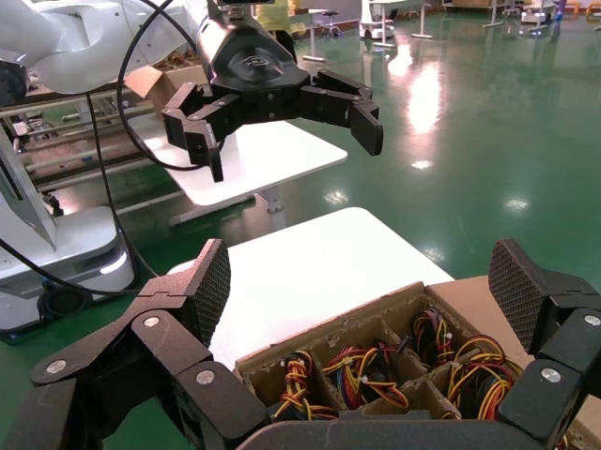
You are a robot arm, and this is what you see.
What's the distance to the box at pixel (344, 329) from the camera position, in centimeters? 48.0
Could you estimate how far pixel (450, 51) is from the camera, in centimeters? 555.4
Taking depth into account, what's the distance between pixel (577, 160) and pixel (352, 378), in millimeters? 2939
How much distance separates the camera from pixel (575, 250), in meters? 1.870
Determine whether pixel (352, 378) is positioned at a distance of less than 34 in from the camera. yes
